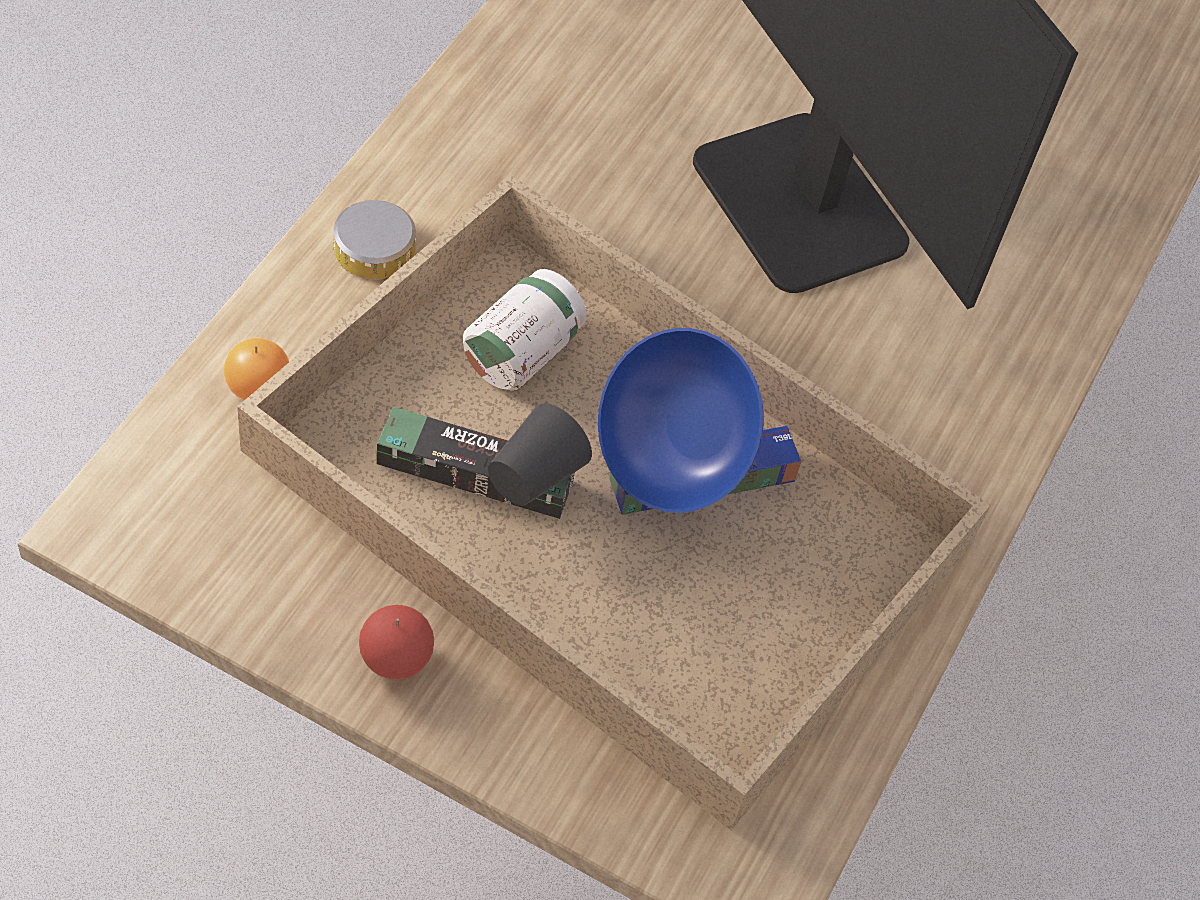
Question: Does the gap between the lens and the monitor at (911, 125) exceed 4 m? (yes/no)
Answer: no

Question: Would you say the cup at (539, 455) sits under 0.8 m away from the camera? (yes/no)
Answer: no

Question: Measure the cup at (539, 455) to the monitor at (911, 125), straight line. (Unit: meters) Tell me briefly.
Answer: About 0.48 m apart.

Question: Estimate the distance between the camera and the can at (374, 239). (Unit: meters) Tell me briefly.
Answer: It's 2.13 m away.

